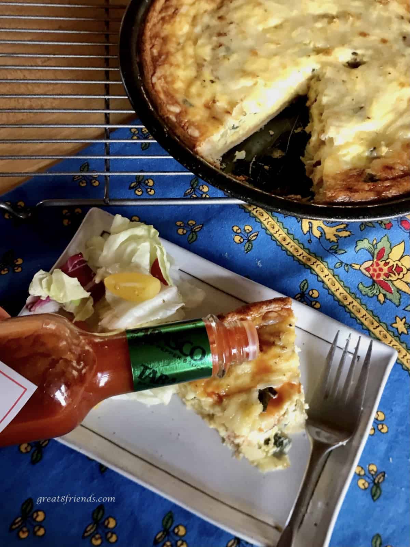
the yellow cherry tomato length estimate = 32 millimeters.
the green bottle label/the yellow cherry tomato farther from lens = The yellow cherry tomato.
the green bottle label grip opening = 25 millimeters.
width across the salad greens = 102 millimeters.
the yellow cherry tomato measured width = 17 millimeters.
